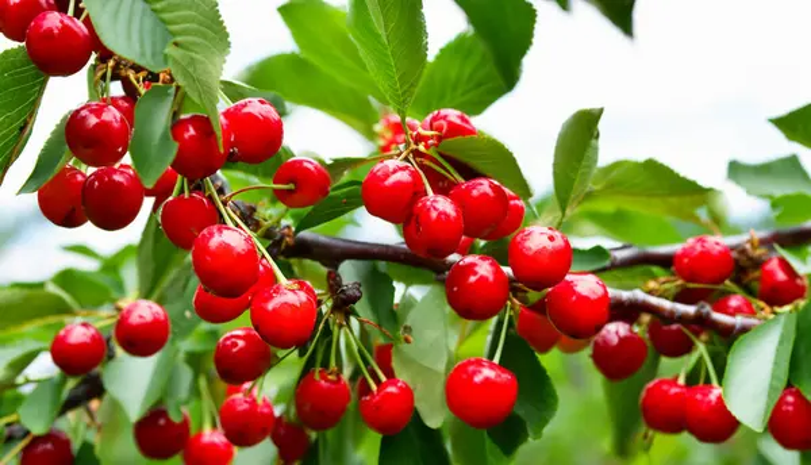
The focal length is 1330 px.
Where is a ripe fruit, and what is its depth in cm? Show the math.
Pixel: (226, 260)
Opposite edges: (207, 227), (245, 292)
Apparent size = √((245 − 207)² + (292 − 227)²) = 75 px
Physical size ≈ 1.9 cm
Distance = focal length × physical size / apparent size = 1330 × 1.9 / 75 = 33.7 cm
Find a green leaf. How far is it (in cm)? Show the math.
Pixel: (314, 89)
Opposite edges: (257, 64), (376, 119)
Apparent size = √((376 − 257)² + (119 − 64)²) = 131 px
Physical size ≈ 5.1 cm
Distance = focal length × physical size / apparent size = 1330 × 5.1 / 131 = 51.8 cm
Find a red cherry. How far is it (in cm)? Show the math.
Pixel: (480, 392)
Opposite edges: (448, 377), (512, 406)
Apparent size = √((512 − 448)² + (406 − 377)²) = 70 px
Physical size ≈ 2.1 cm
Distance = focal length × physical size / apparent size = 1330 × 2.1 / 70 = 39.9 cm
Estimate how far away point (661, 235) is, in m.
0.57
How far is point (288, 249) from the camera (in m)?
0.42
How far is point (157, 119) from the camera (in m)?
0.33
